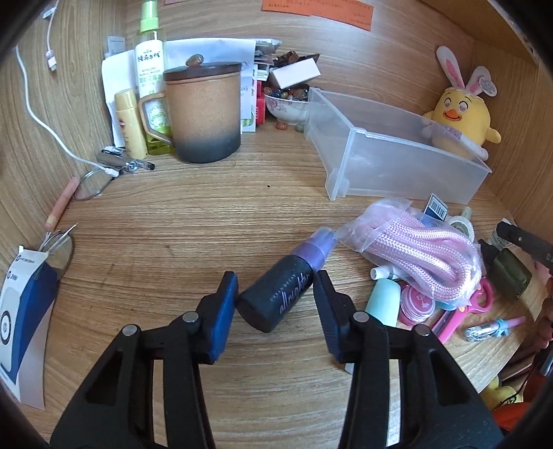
Of the two, the surface at (170, 69) and the surface at (230, 319), which is closest to the camera? surface at (230, 319)
Work out how far the surface at (434, 137) is from the camera's viewpoint. [cm] Leave out the unit. 29.4
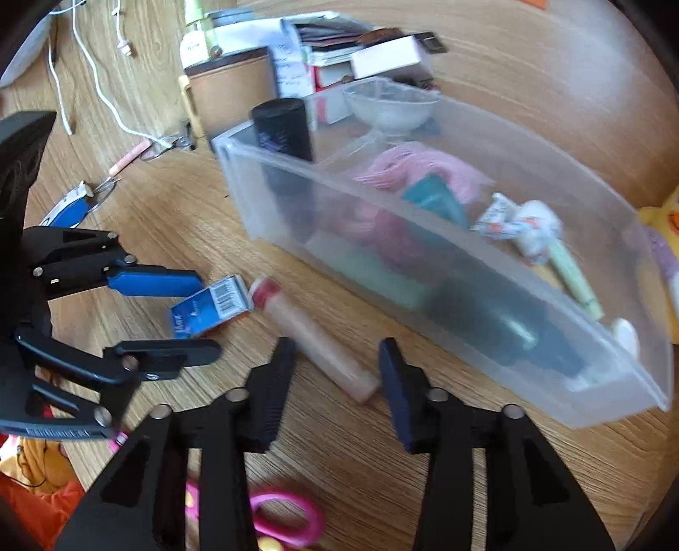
Of the two, the surface at (556, 292) and the surface at (421, 325), which is closest to the camera? surface at (556, 292)
Work out how far the surface at (232, 385) is from the camera's viewpoint. [cm] Leave out the unit. 12.0
